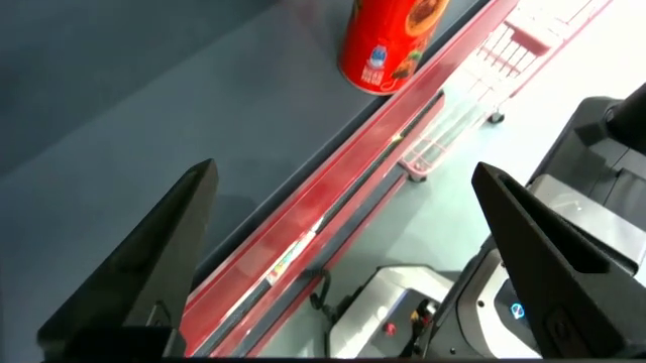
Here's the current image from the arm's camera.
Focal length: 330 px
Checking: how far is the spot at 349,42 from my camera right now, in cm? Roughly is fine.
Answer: 26 cm
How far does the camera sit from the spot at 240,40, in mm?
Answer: 288 mm
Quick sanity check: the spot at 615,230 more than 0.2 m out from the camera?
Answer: Yep
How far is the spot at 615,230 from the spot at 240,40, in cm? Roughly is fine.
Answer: 48 cm
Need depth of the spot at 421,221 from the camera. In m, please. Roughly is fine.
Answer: 1.28 m
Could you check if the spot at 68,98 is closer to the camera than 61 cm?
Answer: Yep
